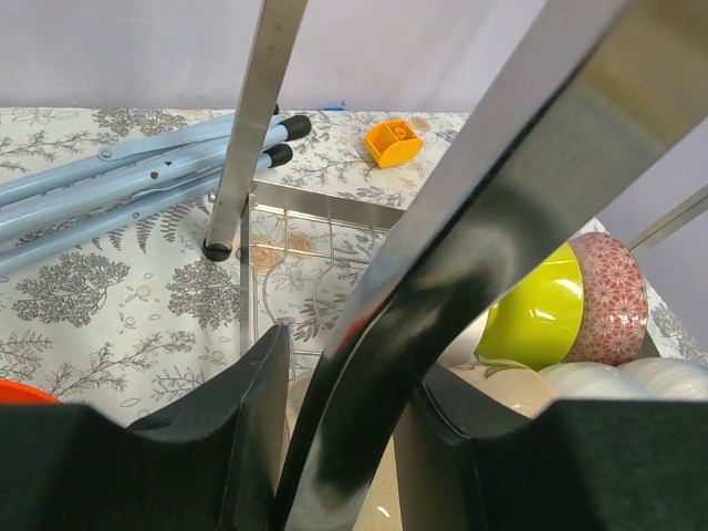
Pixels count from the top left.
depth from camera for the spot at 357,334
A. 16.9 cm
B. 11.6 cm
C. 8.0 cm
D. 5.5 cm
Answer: C. 8.0 cm
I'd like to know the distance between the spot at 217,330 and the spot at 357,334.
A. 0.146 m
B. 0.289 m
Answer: B. 0.289 m
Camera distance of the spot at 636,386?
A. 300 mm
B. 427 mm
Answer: A. 300 mm
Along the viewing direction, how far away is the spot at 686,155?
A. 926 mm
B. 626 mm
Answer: B. 626 mm
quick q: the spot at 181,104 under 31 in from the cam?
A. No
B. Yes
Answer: B. Yes
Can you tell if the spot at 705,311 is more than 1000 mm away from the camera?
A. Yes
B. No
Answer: B. No
